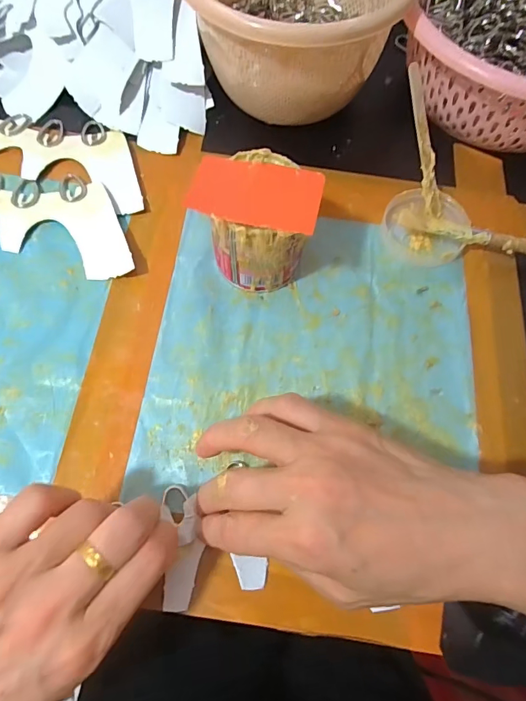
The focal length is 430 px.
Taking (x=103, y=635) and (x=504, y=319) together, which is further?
(x=504, y=319)

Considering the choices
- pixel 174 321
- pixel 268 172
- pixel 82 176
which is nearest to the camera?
pixel 268 172

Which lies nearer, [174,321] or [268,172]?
[268,172]

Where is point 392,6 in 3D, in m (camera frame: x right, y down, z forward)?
(0.088, -0.234, 0.292)

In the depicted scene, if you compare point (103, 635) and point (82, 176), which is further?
point (82, 176)

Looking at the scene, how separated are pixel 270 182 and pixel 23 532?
0.231m

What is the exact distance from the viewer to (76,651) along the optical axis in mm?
179

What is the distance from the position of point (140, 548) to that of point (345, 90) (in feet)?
1.178

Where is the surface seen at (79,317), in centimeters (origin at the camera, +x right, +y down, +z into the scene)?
(-13.2, -2.4, 30.9)

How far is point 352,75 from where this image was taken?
334 millimetres

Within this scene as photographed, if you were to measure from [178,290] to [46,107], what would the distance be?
227 mm

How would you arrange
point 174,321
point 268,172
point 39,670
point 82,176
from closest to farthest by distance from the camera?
point 39,670 < point 268,172 < point 174,321 < point 82,176

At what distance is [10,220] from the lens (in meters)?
0.335

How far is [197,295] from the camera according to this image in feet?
1.043

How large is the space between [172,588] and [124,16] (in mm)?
440

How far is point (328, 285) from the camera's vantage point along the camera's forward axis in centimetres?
32.6

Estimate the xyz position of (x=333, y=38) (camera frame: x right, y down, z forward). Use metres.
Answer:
(0.049, -0.218, 0.300)

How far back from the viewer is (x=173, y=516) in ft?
0.846

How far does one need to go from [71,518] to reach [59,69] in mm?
381

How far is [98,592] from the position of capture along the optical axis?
18.9cm

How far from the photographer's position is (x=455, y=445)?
27.9 centimetres

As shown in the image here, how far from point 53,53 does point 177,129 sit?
0.427 ft

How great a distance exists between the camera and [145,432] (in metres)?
0.279
